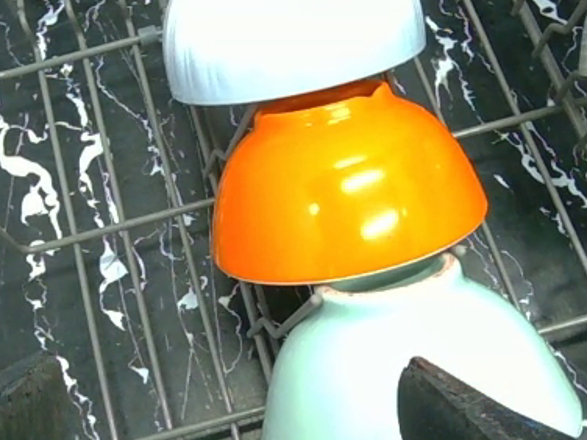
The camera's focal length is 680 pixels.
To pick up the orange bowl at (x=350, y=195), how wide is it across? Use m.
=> Approximately 0.102 metres.
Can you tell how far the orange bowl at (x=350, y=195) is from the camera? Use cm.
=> That's 24.4 centimetres.
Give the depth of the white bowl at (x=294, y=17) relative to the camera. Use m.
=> Depth: 0.256 metres.
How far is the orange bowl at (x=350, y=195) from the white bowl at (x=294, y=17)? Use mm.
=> I'd say 73 millimetres.
